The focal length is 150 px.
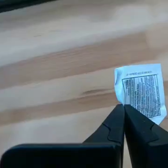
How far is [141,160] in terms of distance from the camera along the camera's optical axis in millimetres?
62

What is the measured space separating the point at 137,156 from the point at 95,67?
12.7 centimetres

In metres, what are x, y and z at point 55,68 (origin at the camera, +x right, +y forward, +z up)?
(-0.033, 0.192, 0.019)

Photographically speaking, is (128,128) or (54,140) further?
(54,140)

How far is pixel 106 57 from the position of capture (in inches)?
7.07

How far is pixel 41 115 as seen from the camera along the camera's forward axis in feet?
0.635

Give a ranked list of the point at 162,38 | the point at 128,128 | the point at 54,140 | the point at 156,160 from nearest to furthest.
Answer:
the point at 156,160 < the point at 128,128 < the point at 162,38 < the point at 54,140

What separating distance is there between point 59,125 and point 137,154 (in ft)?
0.431

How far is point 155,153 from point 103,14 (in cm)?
17.4

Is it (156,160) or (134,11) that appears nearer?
(156,160)

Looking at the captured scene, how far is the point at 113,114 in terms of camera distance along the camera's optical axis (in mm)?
85

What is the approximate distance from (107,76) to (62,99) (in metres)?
0.060

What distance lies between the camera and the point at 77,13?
19.0cm

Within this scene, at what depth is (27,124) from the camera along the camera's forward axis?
197mm

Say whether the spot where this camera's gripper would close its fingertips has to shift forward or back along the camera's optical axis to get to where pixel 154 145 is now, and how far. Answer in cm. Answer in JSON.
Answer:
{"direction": "back", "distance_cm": 5.6}

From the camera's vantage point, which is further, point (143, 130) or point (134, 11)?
point (134, 11)

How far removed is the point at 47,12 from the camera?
0.650 ft

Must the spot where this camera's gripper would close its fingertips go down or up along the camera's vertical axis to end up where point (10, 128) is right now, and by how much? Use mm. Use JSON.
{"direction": "down", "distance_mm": 36}

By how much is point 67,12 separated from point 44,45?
0.051 metres

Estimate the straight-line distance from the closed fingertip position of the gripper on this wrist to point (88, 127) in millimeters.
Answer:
85

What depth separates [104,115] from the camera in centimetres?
17.6

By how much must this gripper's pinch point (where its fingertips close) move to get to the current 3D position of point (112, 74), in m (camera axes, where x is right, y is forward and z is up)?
(0.004, 0.072, 0.030)

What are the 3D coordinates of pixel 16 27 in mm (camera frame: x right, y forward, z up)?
(-83, 206, 71)

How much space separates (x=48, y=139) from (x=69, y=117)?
3.6 cm

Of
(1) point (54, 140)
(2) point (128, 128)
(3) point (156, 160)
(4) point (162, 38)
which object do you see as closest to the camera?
(3) point (156, 160)

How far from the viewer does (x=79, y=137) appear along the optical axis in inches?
7.15

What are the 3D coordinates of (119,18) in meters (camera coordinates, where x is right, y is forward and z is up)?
(0.043, 0.178, 0.080)
